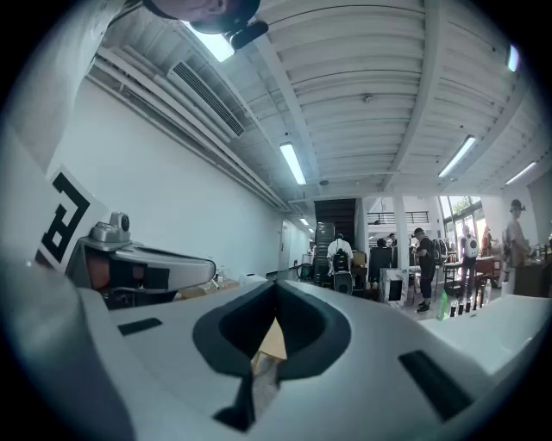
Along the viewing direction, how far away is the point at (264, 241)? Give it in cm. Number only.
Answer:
363.9
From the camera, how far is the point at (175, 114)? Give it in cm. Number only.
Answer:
105.5
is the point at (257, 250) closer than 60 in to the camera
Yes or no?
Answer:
No.
